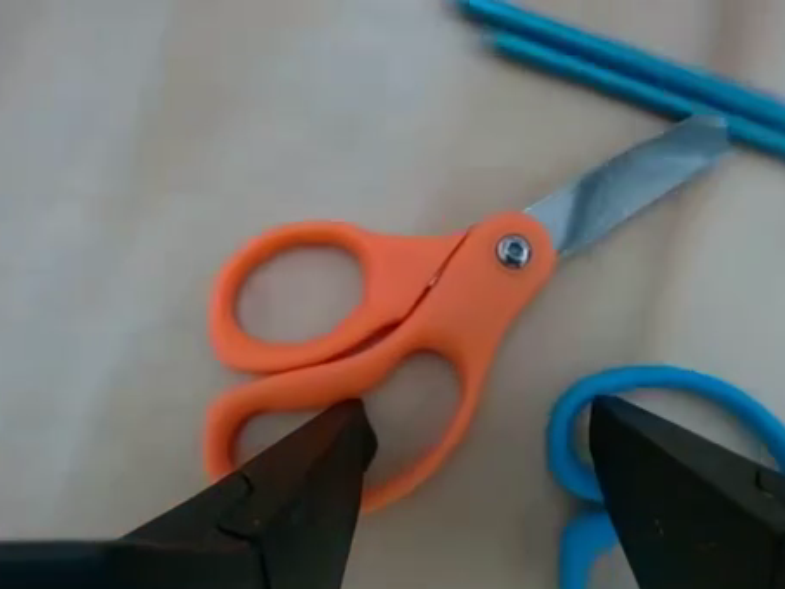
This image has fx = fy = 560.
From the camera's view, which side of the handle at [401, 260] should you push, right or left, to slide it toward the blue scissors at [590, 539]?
Left.
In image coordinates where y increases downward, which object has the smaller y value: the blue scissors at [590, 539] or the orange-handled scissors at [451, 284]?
The orange-handled scissors.
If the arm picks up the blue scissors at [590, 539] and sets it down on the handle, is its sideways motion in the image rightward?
No.
